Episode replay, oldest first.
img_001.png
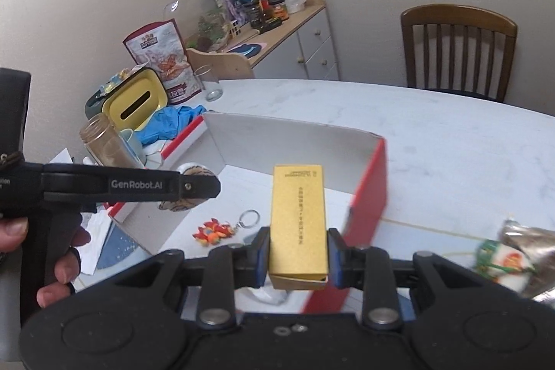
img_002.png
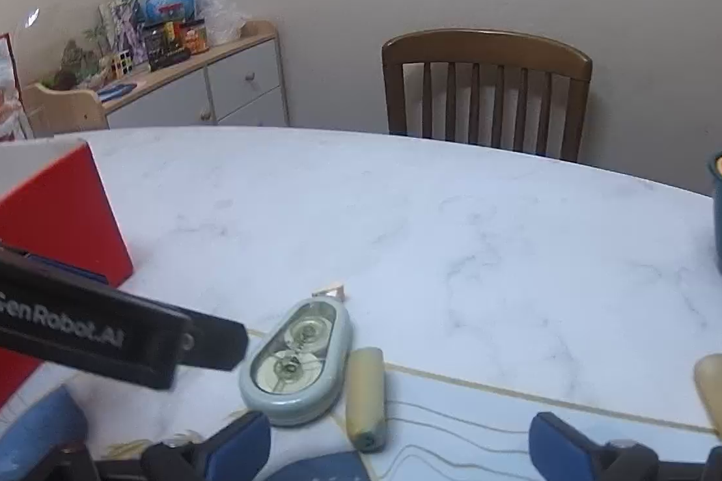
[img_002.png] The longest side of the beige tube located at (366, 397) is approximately 0.051 meters.
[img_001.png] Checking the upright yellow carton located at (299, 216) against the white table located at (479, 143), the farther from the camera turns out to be the white table.
